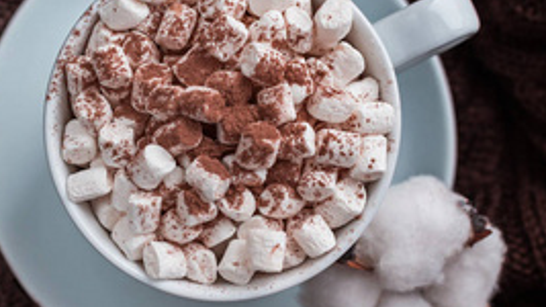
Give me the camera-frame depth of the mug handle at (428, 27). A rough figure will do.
~13in.
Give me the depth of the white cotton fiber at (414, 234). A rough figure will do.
~14in.
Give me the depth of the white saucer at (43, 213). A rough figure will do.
~16in.
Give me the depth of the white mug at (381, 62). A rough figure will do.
~13in.
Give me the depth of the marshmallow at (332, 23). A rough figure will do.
~13in.
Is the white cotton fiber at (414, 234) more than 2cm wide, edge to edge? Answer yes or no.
Yes.
